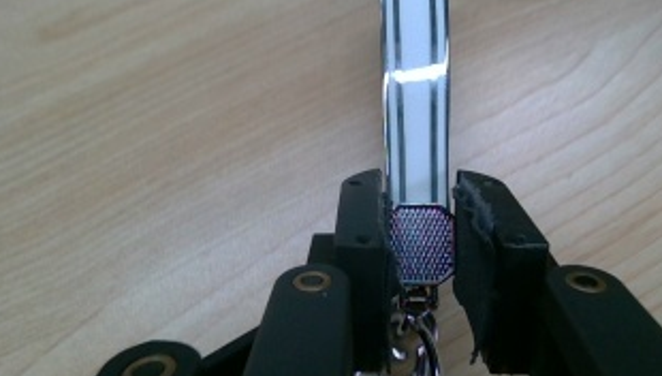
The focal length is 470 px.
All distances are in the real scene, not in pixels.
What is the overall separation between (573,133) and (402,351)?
0.086 metres

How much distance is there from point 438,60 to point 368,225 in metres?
0.045

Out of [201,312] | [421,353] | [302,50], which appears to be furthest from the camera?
[302,50]

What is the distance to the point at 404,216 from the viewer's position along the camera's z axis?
102 mm

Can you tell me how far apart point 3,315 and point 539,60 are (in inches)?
6.83

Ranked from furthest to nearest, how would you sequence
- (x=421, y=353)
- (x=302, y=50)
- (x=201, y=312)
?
(x=302, y=50), (x=201, y=312), (x=421, y=353)

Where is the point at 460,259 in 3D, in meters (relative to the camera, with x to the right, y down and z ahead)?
(0.027, 0.015, 0.096)

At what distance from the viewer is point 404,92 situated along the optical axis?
0.105 meters

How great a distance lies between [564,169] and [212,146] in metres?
0.105

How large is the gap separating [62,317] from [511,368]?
12.0 cm

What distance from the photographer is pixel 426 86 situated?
105 millimetres

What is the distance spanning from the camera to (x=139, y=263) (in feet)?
0.448

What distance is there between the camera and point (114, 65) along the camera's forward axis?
15.7 centimetres

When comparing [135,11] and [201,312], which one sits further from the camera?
[135,11]

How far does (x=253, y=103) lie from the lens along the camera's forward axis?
0.483 ft

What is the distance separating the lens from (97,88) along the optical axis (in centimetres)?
15.5

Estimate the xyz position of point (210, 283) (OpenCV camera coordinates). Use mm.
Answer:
(-33, 27, 132)

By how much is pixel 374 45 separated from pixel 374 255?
3.57 inches

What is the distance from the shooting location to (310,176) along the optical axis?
0.453 feet

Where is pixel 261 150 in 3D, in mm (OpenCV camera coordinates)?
(-20, -11, 142)

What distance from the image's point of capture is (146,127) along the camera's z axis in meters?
0.149

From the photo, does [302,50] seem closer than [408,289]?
No

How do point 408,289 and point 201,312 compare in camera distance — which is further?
point 201,312
